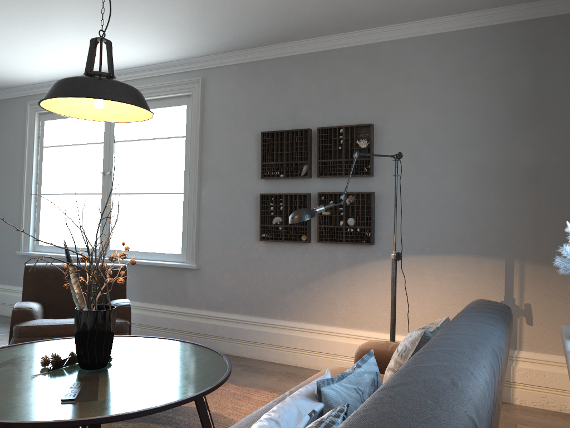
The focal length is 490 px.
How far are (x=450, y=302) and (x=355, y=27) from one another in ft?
7.30

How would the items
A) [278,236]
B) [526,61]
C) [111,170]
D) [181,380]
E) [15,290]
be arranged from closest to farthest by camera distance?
[181,380] → [526,61] → [278,236] → [111,170] → [15,290]

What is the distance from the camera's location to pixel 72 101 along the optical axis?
7.90 feet

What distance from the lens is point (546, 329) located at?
10.9 feet

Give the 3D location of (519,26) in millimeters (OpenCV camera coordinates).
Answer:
(1653, -1297, 3477)

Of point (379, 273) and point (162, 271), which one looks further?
point (162, 271)

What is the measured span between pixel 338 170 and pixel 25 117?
4.13 metres

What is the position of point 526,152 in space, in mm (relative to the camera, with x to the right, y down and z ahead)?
(1676, -404, 3420)

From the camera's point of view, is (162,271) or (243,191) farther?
(162,271)

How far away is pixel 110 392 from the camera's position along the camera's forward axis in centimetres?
193

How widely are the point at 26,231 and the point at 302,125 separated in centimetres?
371

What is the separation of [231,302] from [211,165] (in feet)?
4.23

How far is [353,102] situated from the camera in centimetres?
403

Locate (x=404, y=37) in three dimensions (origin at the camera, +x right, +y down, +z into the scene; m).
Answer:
(0.93, -1.35, 3.84)

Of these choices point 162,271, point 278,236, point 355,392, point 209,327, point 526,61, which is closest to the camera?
point 355,392

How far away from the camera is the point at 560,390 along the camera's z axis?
323cm

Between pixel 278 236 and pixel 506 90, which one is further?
pixel 278 236

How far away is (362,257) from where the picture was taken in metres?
3.93

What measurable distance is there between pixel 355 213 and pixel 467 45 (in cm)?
149

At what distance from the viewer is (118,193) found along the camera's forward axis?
5245mm

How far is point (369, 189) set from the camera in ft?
12.9

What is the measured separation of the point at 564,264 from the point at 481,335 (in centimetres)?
48

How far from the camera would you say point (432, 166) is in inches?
146
